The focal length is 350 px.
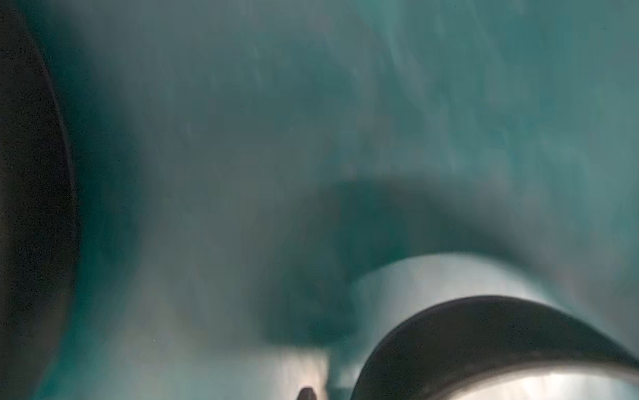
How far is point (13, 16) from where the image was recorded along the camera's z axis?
0.363ft

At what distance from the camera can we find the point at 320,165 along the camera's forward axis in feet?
0.364

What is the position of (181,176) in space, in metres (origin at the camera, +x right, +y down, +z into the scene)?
(-0.044, -0.007, 0.115)

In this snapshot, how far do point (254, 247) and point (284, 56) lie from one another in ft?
0.187

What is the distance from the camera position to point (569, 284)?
0.353 ft

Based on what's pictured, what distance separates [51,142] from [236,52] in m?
0.061

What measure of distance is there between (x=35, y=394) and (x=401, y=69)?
16.3 cm

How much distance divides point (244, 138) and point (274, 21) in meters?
0.034

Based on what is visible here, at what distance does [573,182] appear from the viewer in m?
0.105

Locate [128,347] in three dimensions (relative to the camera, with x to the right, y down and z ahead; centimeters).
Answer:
(-6.6, 4.8, 12.1)

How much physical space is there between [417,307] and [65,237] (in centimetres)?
11.5

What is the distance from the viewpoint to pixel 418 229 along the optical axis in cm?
11.0

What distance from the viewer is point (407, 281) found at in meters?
0.112

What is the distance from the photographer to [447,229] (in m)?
0.109

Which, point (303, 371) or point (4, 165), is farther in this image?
point (303, 371)

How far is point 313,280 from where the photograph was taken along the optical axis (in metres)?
0.114

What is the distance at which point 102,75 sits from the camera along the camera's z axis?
0.114 meters

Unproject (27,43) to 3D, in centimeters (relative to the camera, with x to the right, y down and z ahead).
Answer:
(-8.8, -4.4, 11.2)

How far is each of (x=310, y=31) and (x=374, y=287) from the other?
0.077 meters
